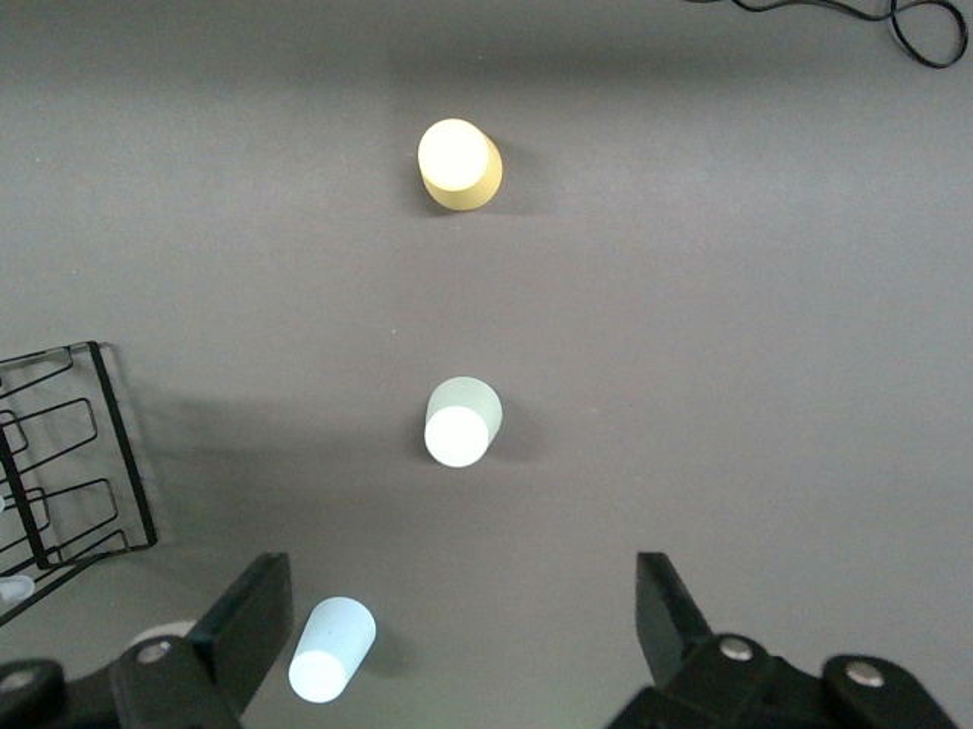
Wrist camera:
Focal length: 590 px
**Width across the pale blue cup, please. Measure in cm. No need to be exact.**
7 centimeters.

